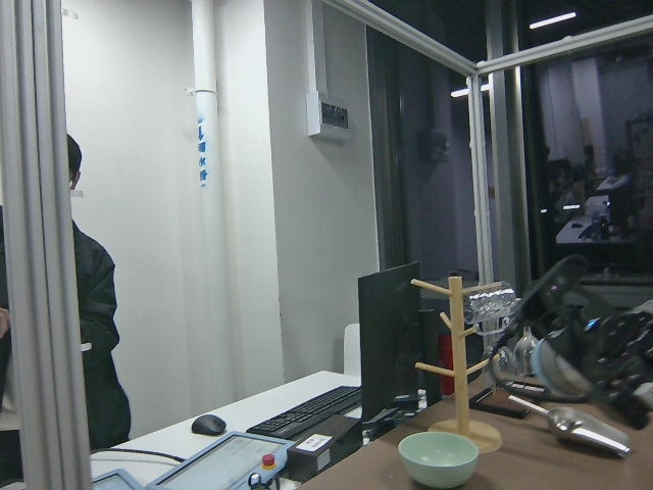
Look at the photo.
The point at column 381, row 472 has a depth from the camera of 90 cm.
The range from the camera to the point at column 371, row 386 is 114 cm.
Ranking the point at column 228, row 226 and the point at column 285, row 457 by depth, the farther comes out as the point at column 228, row 226.
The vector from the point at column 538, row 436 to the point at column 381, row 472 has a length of 39 cm.
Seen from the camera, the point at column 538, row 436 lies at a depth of 105 cm.
